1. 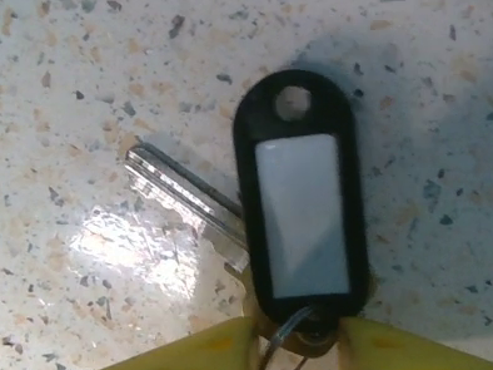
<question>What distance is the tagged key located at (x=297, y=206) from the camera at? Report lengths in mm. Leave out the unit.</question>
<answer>88</answer>
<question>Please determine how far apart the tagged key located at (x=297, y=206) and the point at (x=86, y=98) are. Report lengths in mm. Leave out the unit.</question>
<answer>45</answer>
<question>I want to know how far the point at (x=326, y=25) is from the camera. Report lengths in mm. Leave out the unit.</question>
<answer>84</answer>
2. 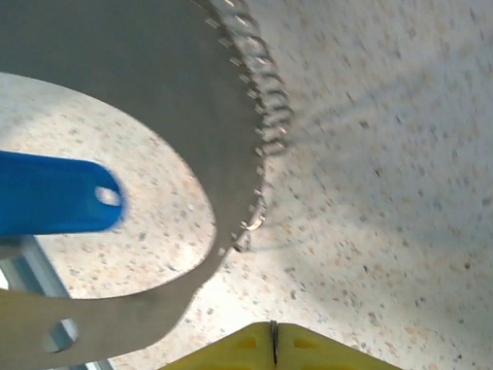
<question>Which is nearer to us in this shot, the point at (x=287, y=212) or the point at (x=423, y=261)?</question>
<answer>point at (x=423, y=261)</answer>
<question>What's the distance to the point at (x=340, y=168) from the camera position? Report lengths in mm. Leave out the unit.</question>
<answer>178</answer>
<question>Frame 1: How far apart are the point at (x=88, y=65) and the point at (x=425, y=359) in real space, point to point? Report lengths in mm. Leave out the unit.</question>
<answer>77</answer>
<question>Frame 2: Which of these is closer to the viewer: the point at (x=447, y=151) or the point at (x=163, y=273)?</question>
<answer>point at (x=447, y=151)</answer>
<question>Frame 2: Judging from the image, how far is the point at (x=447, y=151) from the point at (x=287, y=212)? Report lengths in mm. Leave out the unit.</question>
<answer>77</answer>
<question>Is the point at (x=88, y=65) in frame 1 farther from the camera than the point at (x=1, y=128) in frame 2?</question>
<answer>no</answer>
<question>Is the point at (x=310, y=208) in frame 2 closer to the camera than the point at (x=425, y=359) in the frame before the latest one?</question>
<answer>no</answer>
